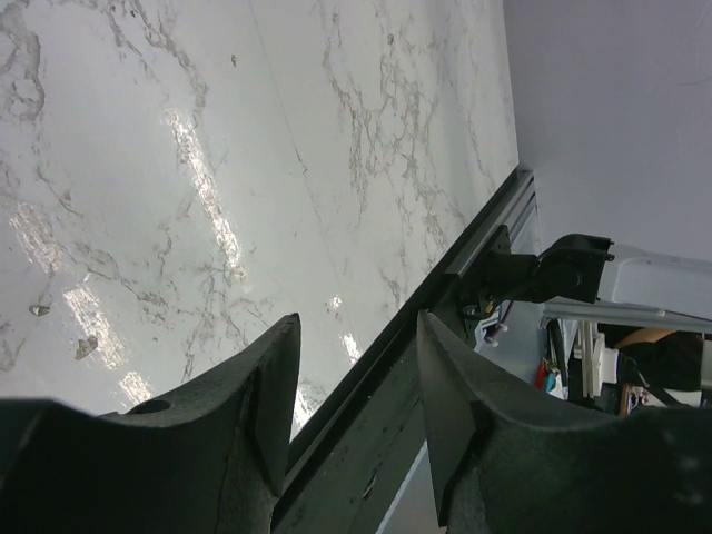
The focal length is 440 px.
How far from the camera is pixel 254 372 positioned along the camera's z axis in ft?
0.304

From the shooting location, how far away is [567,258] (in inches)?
19.56

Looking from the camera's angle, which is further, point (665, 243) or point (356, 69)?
point (665, 243)

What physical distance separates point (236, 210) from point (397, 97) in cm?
21.6

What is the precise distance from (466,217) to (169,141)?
1.313ft

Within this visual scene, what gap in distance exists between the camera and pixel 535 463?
0.050 meters

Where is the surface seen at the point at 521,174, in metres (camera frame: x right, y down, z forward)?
(0.286, -0.171, 0.783)

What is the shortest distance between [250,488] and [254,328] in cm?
19.2

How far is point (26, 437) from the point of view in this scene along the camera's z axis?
0.108ft

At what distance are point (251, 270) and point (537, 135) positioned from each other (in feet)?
2.160

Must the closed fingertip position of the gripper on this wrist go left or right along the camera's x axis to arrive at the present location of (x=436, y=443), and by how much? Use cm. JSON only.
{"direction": "right", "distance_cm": 2.0}

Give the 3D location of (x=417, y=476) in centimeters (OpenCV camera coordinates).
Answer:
(5.8, 21.8, 45.4)

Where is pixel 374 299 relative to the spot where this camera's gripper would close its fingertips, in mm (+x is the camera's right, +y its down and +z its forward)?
(12, 8, 230)

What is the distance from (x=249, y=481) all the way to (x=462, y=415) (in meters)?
0.042

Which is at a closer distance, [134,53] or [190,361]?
[134,53]

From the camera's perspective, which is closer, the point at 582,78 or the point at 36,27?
the point at 36,27

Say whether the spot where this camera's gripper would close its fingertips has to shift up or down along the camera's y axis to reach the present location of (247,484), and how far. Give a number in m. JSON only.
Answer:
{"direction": "down", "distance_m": 0.022}

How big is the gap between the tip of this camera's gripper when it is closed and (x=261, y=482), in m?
0.067

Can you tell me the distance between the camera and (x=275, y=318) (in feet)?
0.931

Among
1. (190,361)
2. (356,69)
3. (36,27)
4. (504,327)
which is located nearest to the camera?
(36,27)

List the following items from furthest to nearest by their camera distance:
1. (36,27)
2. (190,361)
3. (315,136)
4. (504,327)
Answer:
(504,327) → (315,136) → (190,361) → (36,27)

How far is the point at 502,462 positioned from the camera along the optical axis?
0.058 metres

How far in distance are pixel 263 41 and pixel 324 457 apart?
29.2 centimetres

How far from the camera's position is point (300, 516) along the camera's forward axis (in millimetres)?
309

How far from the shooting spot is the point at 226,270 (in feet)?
0.820

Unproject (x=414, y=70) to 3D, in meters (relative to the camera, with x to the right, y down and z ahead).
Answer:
(0.050, -0.192, 0.420)

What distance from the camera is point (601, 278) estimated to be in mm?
479
